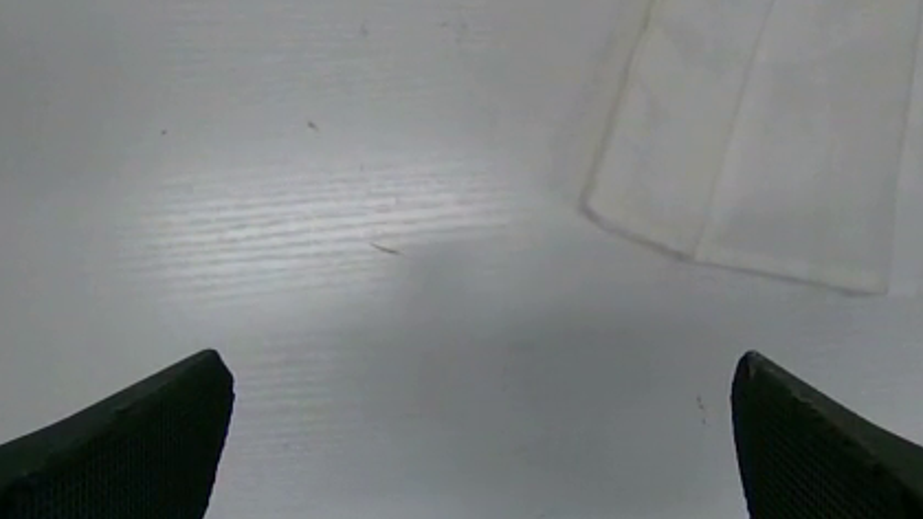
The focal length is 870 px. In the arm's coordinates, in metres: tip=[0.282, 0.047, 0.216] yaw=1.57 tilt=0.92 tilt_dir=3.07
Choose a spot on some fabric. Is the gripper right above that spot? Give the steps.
Fabric: at (921, 67)
Spot straight below the gripper: (451, 324)
Gap right in the picture ≈ 0.202 m
Gap up in the picture ≈ 0.112 m
Picture right, in the arm's axes = (cos(yaw), sin(yaw)) = (cos(1.57), sin(1.57)) = (0.001, 1.000)
Picture up, in the arm's axes = (-sin(yaw), cos(yaw)) = (-1.000, 0.001)
Move = gap right * picture right + gap up * picture up = 0.202 * (0.001, 1.000) + 0.112 * (-1.000, 0.001) = (-0.112, 0.202) m
New position = tip + move = (0.282, 0.047) + (-0.112, 0.202) = (0.170, 0.249) m
Length of the move = sqrt((-0.112)^2 + 0.202^2) = 0.231 m
Lined up (within 0.02 m)? 0.231 >= 0.02, so no
